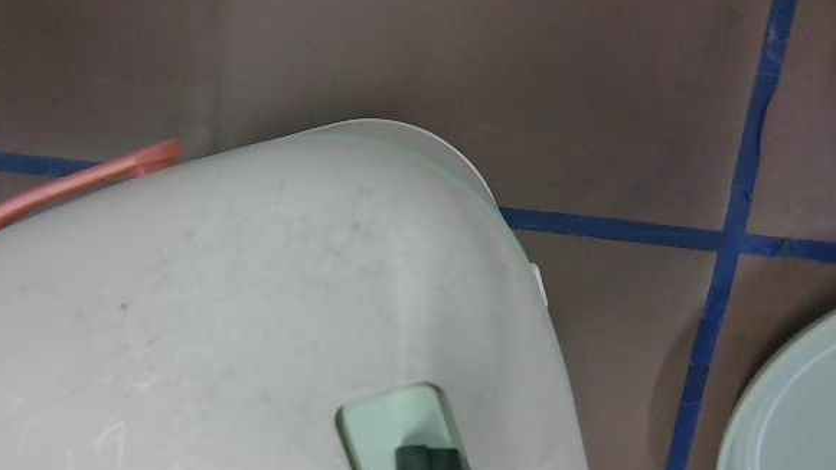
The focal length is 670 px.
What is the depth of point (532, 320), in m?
0.162
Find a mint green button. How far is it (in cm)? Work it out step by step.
Pixel: (382, 440)
Opposite edges: (351, 466), (454, 429)
Apparent span = √((454 − 351)² + (466 − 429)²) = 109 px
Physical span ≈ 2.6 cm
Distance = focal length × physical span ÷ apparent span = 670 × 2.6 ÷ 109 = 16.0 cm
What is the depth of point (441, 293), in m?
0.152
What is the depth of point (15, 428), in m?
0.158
